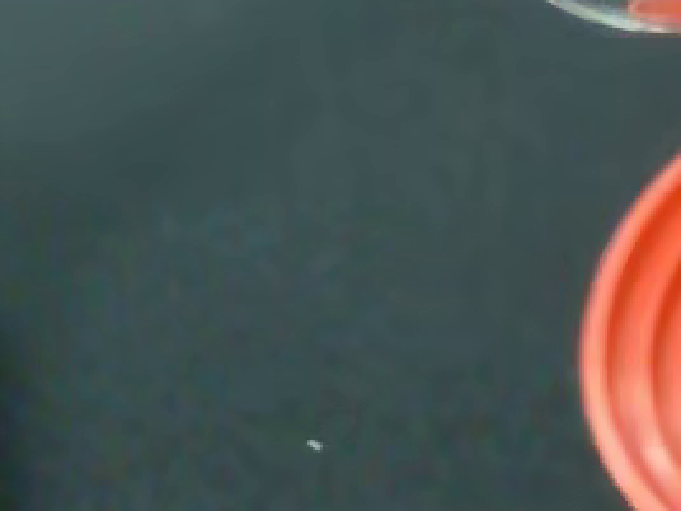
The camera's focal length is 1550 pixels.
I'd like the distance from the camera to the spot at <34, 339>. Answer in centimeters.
35.8 cm
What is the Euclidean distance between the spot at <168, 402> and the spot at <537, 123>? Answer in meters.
0.098 m
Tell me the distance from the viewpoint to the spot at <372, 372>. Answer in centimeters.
30.7 cm
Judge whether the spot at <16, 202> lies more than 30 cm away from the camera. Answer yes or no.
yes
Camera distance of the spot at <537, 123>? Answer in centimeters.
33.4 cm
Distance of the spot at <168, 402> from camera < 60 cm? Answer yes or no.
yes
